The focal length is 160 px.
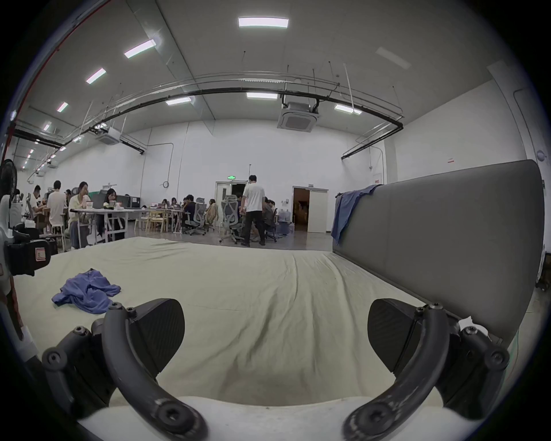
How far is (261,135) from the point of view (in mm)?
6992

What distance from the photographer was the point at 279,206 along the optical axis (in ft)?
23.79

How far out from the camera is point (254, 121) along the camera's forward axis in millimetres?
6924

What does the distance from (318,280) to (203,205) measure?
459.3 centimetres

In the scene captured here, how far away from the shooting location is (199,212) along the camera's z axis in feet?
14.95

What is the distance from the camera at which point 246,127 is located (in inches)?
272.43

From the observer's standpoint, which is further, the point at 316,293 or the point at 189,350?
the point at 316,293

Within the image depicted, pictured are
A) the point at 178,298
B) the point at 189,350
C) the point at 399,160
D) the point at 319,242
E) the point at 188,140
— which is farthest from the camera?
the point at 188,140

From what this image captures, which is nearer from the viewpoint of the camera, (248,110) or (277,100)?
(277,100)

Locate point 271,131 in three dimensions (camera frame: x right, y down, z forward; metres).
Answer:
(-0.169, -4.200, 7.015)

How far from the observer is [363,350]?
26.9 cm

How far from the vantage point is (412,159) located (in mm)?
5026

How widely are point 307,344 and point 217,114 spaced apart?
844.1 centimetres

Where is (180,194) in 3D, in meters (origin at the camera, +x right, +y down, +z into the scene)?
(-4.545, -1.227, 6.871)

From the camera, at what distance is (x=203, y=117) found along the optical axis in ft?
17.91

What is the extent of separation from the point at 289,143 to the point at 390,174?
496.6cm

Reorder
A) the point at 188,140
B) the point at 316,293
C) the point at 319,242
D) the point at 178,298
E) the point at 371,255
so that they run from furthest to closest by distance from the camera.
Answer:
1. the point at 188,140
2. the point at 319,242
3. the point at 371,255
4. the point at 316,293
5. the point at 178,298

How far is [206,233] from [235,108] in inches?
214.77

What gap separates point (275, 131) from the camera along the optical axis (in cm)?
702.6

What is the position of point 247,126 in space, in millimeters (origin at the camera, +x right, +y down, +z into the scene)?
(-1354, -4521, 6919)

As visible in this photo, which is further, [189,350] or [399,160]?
[399,160]

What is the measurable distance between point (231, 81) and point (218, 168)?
3.87 meters

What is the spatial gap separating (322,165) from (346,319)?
25.361 ft
